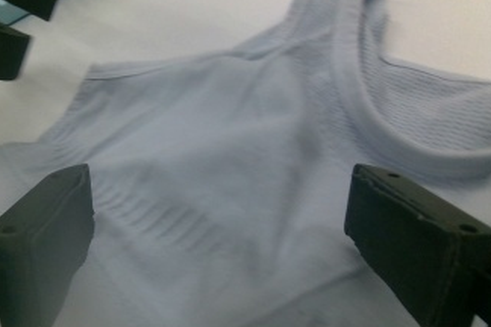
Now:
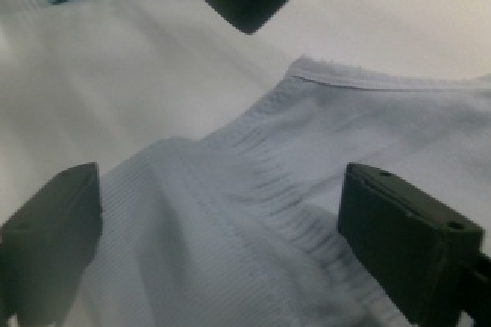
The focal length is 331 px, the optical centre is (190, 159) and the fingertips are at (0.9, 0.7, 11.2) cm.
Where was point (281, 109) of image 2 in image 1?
[84, 104]
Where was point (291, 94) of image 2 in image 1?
[87, 92]
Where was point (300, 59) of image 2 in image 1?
[91, 66]
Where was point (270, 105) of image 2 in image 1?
[76, 103]
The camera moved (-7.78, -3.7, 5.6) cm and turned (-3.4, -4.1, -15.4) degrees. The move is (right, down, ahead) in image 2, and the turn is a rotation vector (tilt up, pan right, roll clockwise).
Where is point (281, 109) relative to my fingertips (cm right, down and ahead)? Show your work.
Same point in image 1: (84, 104)
Lens distortion: small
Corrected for the turn = (84, 104) rotated by (3.4, 4.1, 15.4) degrees = (129, 62)
Parallax in x = 129 − 281 = -152 px
Pixels from centre = 129 − 190 = -61 px
Depth = (focal length × move right − pixels from centre × move ahead) / parallax = (331 × (-7.78) − (-61) × 5.6) / (-152) = (-2575.18 − (-341.6)) / (-152) = -2233.58 / (-152) = 14.7 cm
Right of the camera = (x − centre x) × depth / focal length = (281 − 190) × 14.7 / 331 = 4.0 cm
Down from the camera = (y − centre y) × depth / focal length = (109 − 159) × 14.7 / 331 = -2.2 cm
From the fingertips = (right, down, depth) − fingertips = (4.0, -2.2, 14.7) − (0.9, 0.7, 11.2) = (3.1, -2.9, 3.5) cm
Between the fingers? no
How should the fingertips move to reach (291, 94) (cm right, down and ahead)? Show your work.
Same point in image 1: (87, 92)
Lens distortion: small
Corrected for the turn = (87, 92) rotated by (3.4, 4.1, 15.4) degrees = (135, 51)
Parallax in x = 135 − 291 = -156 px
Pixels from centre = 135 − 190 = -55 px
Depth = (focal length × move right − pixels from centre × move ahead) / parallax = (331 × (-7.78) − (-55) × 5.6) / (-156) = (-2575.18 − (-308)) / (-156) = -2267.18 / (-156) = 14.5 cm
Right of the camera = (x − centre x) × depth / focal length = (291 − 190) × 14.5 / 331 = 4.4 cm
Down from the camera = (y − centre y) × depth / focal length = (94 − 159) × 14.5 / 331 = -2.8 cm
From the fingertips = (right, down, depth) − fingertips = (4.4, -2.8, 14.5) − (0.9, 0.7, 11.2) = (3.5, -3.5, 3.3) cm
Between the fingers? no
